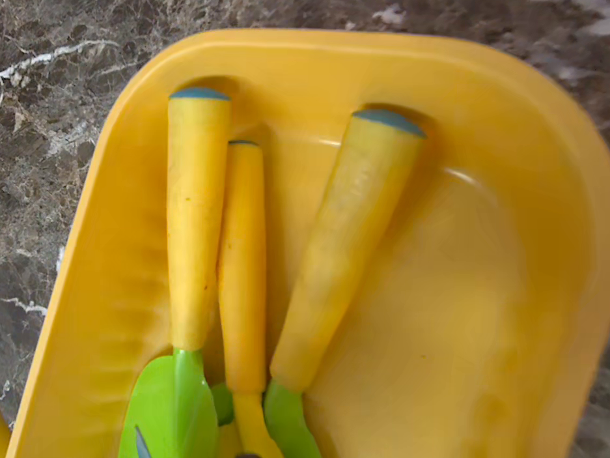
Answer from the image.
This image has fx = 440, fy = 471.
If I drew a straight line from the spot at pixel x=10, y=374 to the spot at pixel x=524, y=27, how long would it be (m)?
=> 0.326 metres
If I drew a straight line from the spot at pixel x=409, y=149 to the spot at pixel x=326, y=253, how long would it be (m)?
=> 0.042 metres
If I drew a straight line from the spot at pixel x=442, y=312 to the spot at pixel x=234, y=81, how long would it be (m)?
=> 0.111 metres
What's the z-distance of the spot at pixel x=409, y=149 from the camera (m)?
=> 0.159 metres
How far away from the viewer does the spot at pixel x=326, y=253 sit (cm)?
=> 16.7 centimetres
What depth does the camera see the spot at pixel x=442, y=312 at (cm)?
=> 18.0 centimetres
